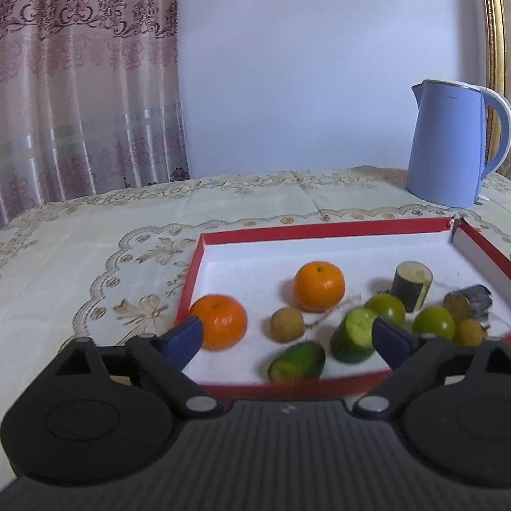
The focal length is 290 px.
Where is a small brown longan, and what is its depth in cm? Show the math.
Pixel: (288, 324)
Edge pixels: (268, 331), (303, 319)
Apparent span = sqrt((303 - 268)**2 + (331 - 319)**2) = 37 px
True span ~ 2.8 cm
Distance = focal length * true span / apparent span = 290 * 2.8 / 37 = 21.9 cm
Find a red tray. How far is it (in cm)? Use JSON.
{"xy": [297, 387], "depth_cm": 15.3}
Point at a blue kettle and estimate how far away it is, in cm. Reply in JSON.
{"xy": [450, 144], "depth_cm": 43.9}
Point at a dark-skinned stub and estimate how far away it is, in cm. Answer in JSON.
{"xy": [412, 285], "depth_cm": 22.9}
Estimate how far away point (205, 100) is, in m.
1.109
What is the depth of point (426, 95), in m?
0.440
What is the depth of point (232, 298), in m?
0.215
